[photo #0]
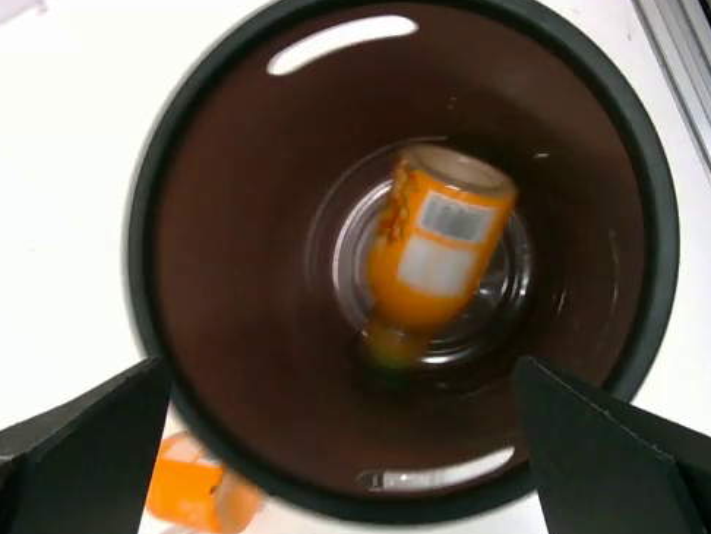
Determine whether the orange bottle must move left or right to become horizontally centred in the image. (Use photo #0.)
right

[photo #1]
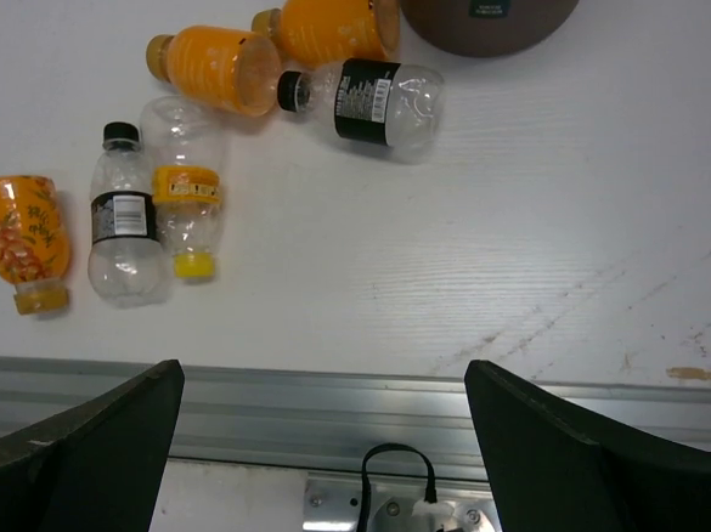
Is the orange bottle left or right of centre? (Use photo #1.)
left

